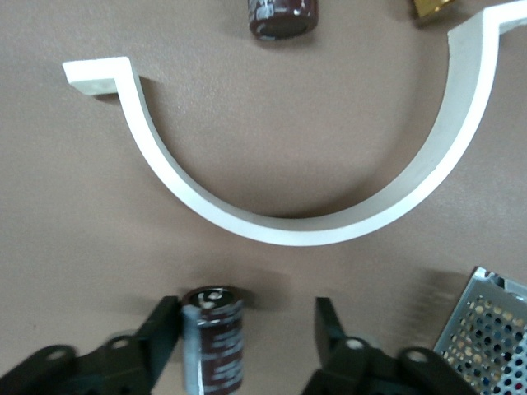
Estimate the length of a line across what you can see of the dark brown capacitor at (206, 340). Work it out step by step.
True size ≈ 2.7 cm
Endpoints: (183, 340), (242, 340)
Size in pixels = 242 − 183 = 59 px
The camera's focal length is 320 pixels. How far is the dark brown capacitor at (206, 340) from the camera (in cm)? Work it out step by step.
Distance = focal length × true size / size in pixels = 320 × 2.7 / 59 = 14.6 cm
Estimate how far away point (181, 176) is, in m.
0.137
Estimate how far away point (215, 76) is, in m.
0.150
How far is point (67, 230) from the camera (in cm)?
15.6
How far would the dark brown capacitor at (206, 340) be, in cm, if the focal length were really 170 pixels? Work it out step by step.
Distance = focal length × true size / size in pixels = 170 × 2.7 / 59 = 7.8 cm
